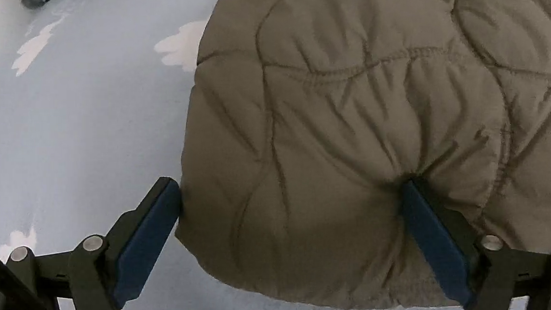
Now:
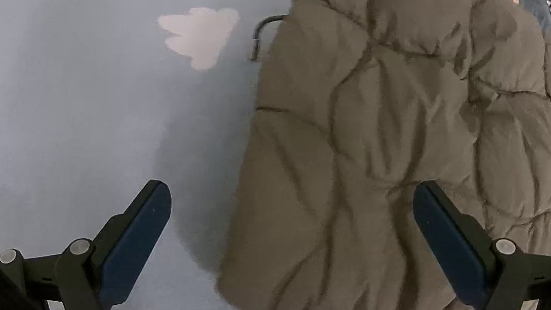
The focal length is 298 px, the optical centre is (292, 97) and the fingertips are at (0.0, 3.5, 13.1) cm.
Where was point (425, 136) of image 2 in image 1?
[377, 12]
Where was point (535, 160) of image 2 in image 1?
[549, 1]
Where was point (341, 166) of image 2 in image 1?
[270, 76]
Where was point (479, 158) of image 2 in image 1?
[463, 22]
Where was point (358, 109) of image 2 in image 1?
[285, 19]
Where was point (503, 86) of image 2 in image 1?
out of view
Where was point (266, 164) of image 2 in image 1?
[196, 106]
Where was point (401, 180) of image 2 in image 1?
[361, 64]
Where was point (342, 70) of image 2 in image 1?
out of view
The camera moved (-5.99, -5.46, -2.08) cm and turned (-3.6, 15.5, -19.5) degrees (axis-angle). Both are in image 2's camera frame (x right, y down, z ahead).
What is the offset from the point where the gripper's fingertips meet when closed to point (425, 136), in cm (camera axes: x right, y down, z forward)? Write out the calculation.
In image 1: (377, 12)
Lens distortion: small
Without the rotation = (377, 12) rotated by (3.6, -15.5, 19.5) degrees = (322, 16)
Disparity in y = 16 − 136 = -120 px
Pixels from centre = 16 − 97 = -81 px
Depth = (focal length × move down − pixels from centre × move ahead) ÷ disparity = (298 × (-5.46) − (-81) × (-2.08)) ÷ (-120) = (-1627.08 − 168.48) ÷ (-120) = -1795.56 ÷ (-120) = 15.0 cm
Right of the camera ≈ 7.3 cm
Down from the camera ≈ 2.1 cm
From the fingertips = (right, down, depth) − fingertips = (7.3, 2.1, 15.0) − (0.0, 3.5, 13.1) = (7.3, -1.4, 1.9) cm
Between the fingers? no
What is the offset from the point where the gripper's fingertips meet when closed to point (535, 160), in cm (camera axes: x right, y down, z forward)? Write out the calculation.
In image 1: (549, 1)
Lens distortion: too large to triangulate
Depth by eye ≈ 14.3 cm
Right of the camera ≈ 15.9 cm
Down from the camera ≈ 4.1 cm
From the fingertips = (right, down, depth) − fingertips = (15.9, 4.1, 14.3) − (0.0, 3.5, 13.1) = (15.9, 0.6, 1.2) cm
Between the fingers? no
